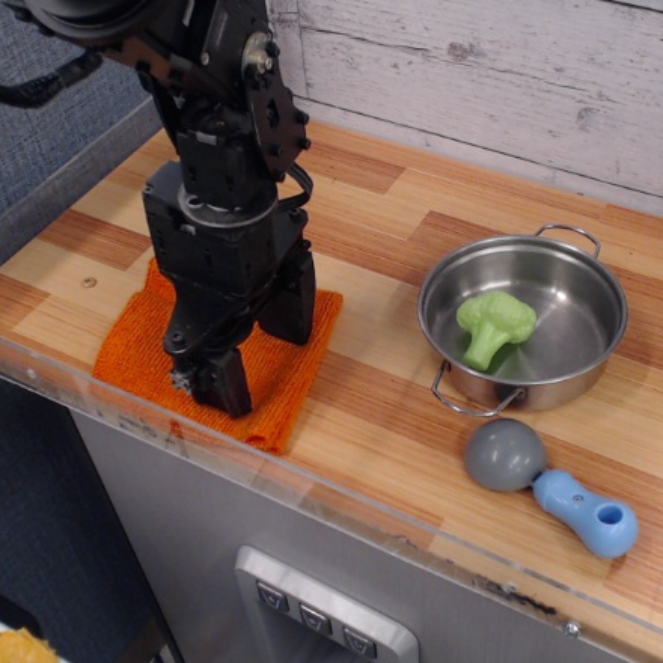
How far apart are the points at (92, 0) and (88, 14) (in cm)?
0.8
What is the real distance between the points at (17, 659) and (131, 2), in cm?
18.7
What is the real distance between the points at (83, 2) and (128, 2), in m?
0.01
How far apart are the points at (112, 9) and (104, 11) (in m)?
0.002
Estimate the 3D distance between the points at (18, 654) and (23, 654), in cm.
0.1
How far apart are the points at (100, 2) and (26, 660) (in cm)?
18.4
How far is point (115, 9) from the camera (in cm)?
24.8
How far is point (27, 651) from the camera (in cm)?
26.2
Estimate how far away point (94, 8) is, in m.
0.24
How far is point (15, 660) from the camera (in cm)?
26.1
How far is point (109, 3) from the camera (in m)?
0.24
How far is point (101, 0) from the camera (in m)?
0.24
